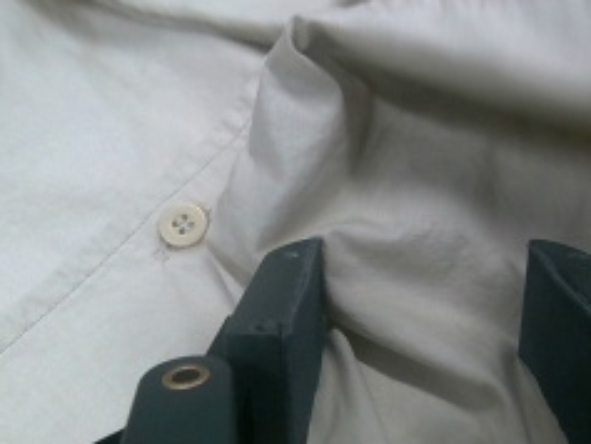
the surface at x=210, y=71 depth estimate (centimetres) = 18.0
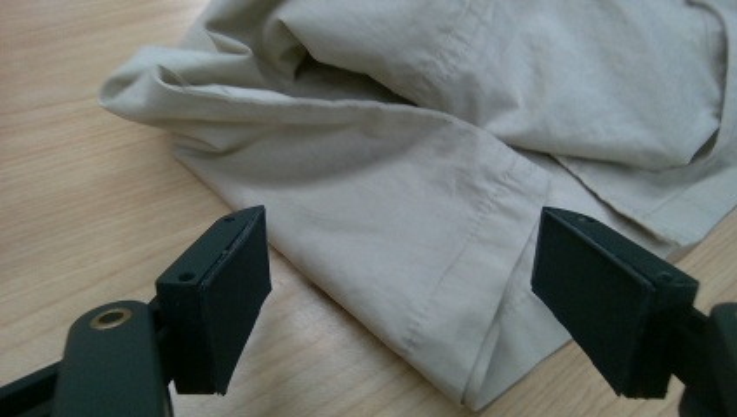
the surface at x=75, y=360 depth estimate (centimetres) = 5.3
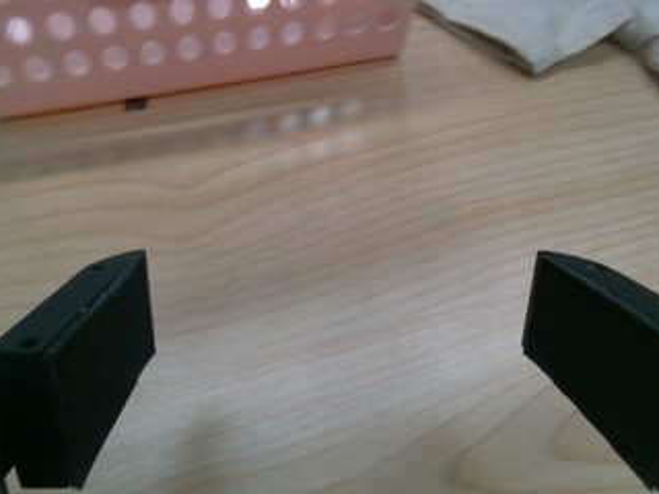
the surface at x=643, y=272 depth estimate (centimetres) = 15.7
